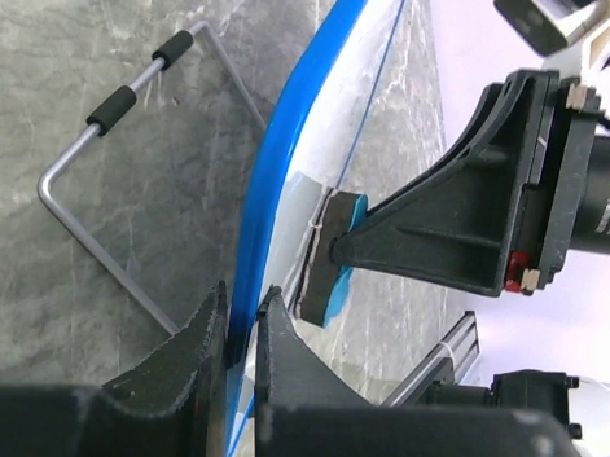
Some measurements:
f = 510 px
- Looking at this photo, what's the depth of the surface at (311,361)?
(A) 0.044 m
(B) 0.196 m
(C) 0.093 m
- C
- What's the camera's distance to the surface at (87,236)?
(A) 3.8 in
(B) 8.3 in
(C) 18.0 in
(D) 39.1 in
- B
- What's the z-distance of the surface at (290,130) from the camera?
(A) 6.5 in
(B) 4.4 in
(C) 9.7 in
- B
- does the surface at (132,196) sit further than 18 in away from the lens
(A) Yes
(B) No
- B
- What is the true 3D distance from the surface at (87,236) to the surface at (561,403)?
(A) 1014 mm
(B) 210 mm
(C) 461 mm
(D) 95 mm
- C
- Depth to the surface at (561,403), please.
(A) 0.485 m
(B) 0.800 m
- A
